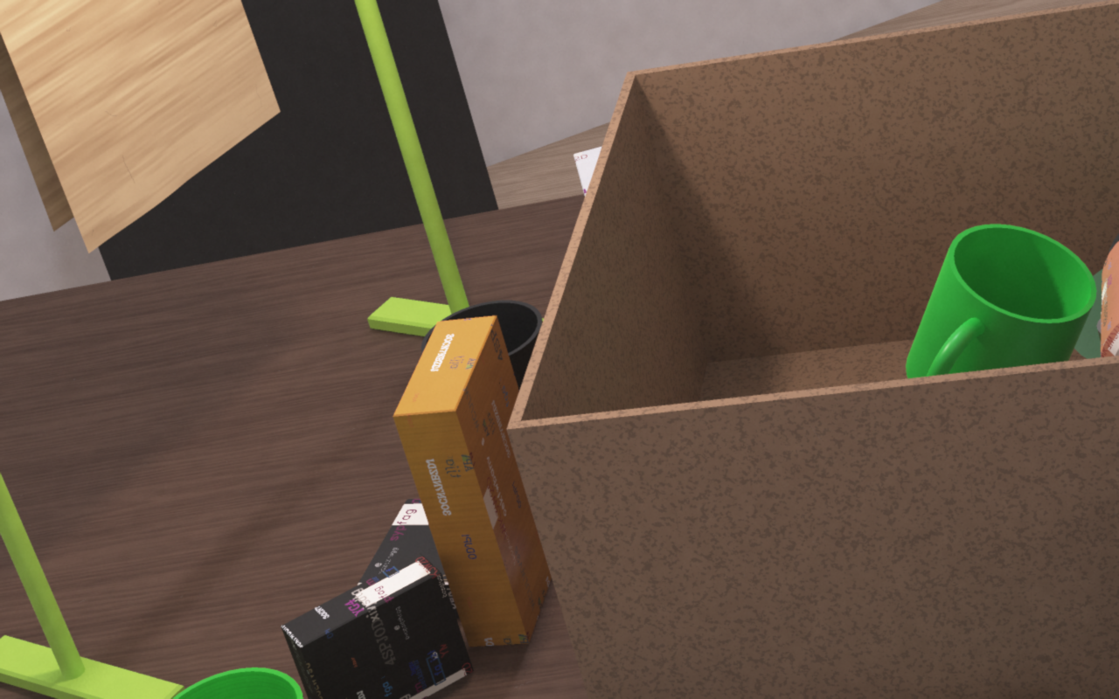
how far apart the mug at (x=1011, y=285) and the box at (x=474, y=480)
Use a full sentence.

The estimated distance from the box at (x=474, y=480) to the mug at (x=1011, y=285) is 0.32m.

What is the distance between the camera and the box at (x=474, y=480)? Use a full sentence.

The estimated depth of the box at (x=474, y=480) from the camera is 1.38m.

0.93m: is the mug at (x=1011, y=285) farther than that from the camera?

Yep

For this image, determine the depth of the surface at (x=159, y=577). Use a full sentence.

In this image, the depth of the surface at (x=159, y=577) is roughly 1.59m.

